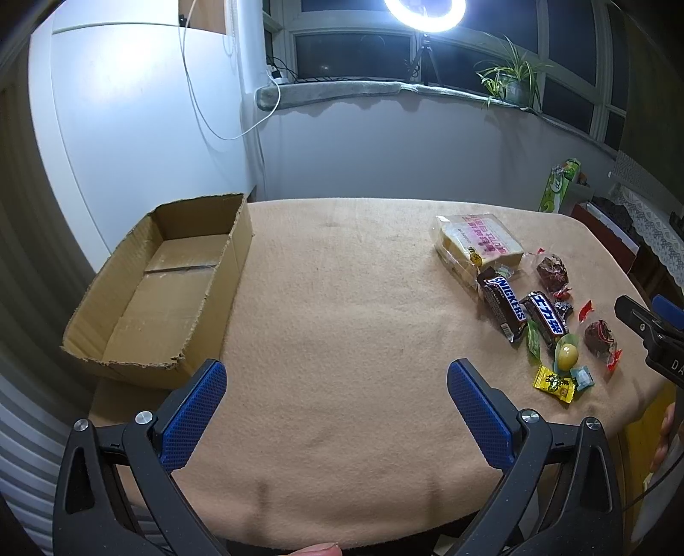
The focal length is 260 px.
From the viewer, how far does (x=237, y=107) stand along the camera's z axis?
580mm

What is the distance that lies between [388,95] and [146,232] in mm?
703

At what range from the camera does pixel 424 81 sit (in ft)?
1.97

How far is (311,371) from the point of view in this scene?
0.678 feet

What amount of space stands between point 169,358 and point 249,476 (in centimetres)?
13.5

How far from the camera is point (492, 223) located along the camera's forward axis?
11.75 inches

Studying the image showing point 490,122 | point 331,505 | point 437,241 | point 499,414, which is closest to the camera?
point 499,414

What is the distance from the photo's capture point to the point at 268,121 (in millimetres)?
662

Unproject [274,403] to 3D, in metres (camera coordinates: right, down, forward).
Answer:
(-0.048, 0.093, 0.187)

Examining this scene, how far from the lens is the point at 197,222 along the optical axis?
1.113ft

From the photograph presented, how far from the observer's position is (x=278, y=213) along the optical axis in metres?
0.39

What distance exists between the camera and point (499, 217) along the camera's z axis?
37.9cm

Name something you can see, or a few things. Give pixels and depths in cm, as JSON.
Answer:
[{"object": "table", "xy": [342, 265], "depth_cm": 30.1}, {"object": "cardboard box", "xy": [171, 274], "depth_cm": 29.5}]

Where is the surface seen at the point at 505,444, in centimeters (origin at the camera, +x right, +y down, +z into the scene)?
(5.1, 4.8, 5.6)

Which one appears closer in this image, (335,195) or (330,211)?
(330,211)

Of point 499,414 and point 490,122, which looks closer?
point 499,414

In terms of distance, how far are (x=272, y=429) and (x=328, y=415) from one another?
0.146 ft

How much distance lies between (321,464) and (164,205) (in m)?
0.38
